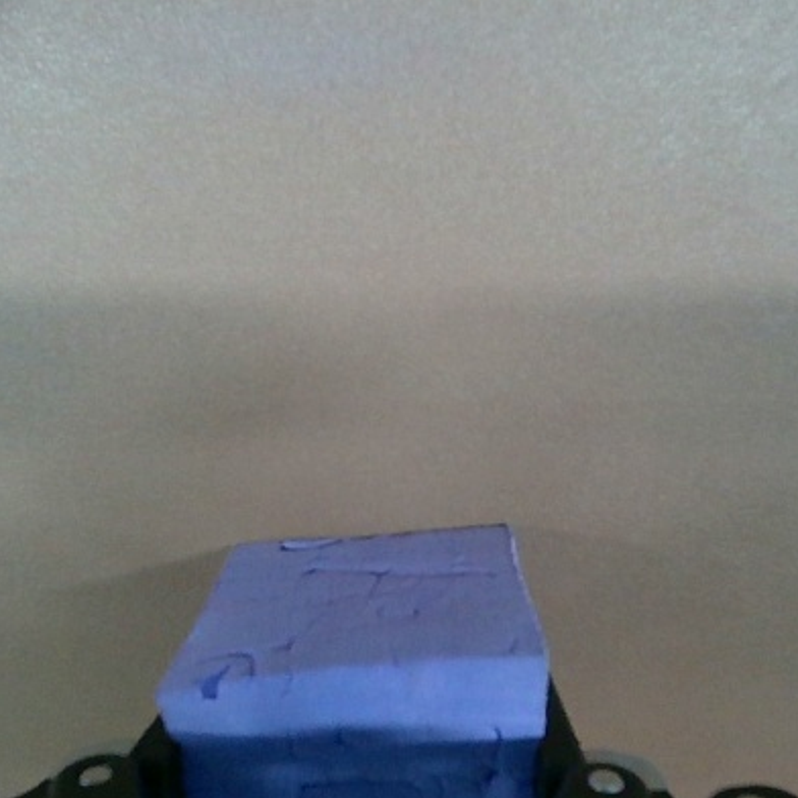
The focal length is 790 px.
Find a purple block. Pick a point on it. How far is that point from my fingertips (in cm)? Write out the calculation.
Where the fingertips would meet: at (372, 728), depth ≈ 16.4 cm
Purple block: at (355, 691), depth ≈ 11.9 cm
Ahead = object depth - fingertip depth = 11.9 - 16.4 = -4.5 cm
Right of the fingertips ≈ 0.0 cm
Down from the fingertips ≈ -2.3 cm
Distance = √(ahead² + right² + down²) = √((-4.5)² + 0.0² + (-2.3)²) = 5.1 cm
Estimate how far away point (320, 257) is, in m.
0.156
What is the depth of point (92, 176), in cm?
15.1
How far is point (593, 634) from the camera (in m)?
0.182
